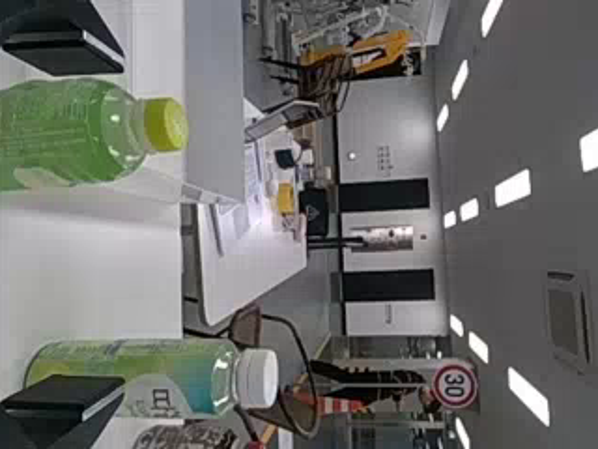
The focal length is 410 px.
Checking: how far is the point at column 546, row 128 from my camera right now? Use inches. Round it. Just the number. 146
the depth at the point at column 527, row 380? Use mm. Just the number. 4312
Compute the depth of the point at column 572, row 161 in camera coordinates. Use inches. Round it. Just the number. 129
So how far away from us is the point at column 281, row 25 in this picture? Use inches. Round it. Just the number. 185
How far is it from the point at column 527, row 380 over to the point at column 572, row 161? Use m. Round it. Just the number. 2.49
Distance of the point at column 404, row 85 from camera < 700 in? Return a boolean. true
